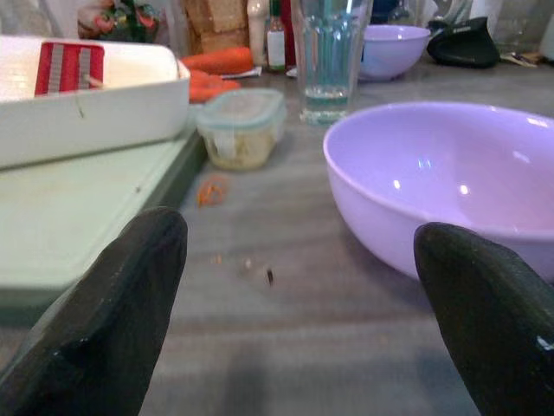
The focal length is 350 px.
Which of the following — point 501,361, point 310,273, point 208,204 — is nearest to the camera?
point 501,361

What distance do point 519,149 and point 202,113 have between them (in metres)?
0.23

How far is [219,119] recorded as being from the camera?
0.29m

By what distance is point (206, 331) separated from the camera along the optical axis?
0.16 meters

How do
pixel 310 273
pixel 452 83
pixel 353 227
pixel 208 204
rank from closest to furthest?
pixel 353 227 → pixel 310 273 → pixel 208 204 → pixel 452 83

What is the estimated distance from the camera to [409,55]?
475 millimetres

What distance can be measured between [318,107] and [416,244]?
286 millimetres

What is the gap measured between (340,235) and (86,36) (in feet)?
1.72

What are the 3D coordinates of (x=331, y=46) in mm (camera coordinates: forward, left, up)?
(344, -51, 160)

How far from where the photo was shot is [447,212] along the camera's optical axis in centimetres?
20.7

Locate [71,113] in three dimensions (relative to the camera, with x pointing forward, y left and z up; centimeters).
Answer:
(25.5, 15.2, 7.0)

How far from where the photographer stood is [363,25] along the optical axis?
13.51 inches

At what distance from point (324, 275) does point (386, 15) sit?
21.28 inches

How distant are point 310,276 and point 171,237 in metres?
0.11

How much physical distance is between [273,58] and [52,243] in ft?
1.53

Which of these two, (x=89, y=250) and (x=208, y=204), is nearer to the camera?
(x=89, y=250)

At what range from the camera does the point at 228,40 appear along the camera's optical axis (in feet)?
1.92

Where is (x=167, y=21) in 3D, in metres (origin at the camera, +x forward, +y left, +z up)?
(0.581, 0.186, 0.313)

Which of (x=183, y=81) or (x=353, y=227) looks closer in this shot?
(x=353, y=227)

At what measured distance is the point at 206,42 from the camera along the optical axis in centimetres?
59.0

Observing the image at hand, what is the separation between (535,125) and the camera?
0.20 metres

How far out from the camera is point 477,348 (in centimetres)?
7.2

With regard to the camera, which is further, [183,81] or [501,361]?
[183,81]
